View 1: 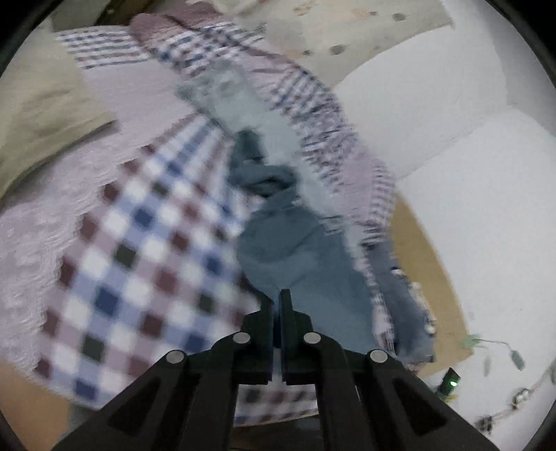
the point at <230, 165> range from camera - 415 mm
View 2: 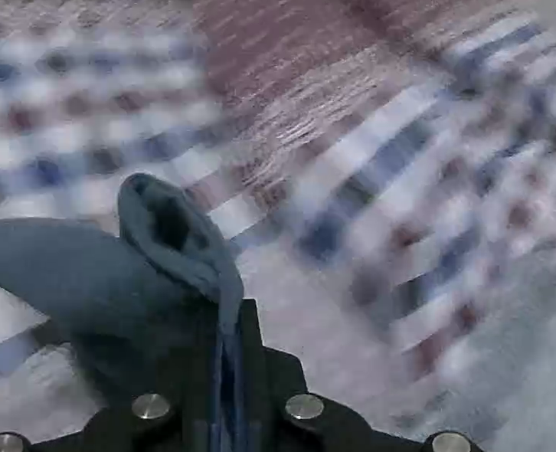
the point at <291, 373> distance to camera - 89 mm
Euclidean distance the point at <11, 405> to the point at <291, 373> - 149 mm
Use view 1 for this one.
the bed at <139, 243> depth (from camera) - 186 mm
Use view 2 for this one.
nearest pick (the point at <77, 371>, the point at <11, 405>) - the point at <11, 405>
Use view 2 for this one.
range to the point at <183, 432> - 73 mm
